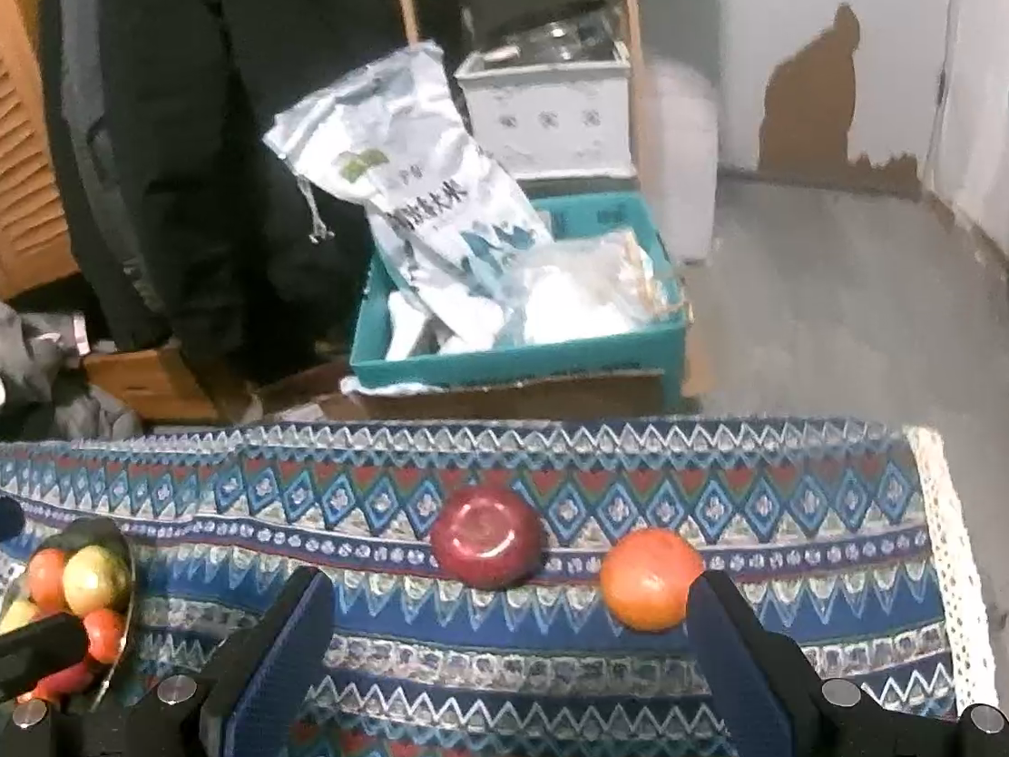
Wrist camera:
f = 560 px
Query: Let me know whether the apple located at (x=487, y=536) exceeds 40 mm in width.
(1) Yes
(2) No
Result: 1
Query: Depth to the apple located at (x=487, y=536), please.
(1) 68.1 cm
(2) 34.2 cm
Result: 2
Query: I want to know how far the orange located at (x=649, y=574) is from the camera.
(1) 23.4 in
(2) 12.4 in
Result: 2
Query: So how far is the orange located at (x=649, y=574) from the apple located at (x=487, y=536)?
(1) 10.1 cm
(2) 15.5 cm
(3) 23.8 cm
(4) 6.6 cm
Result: 1
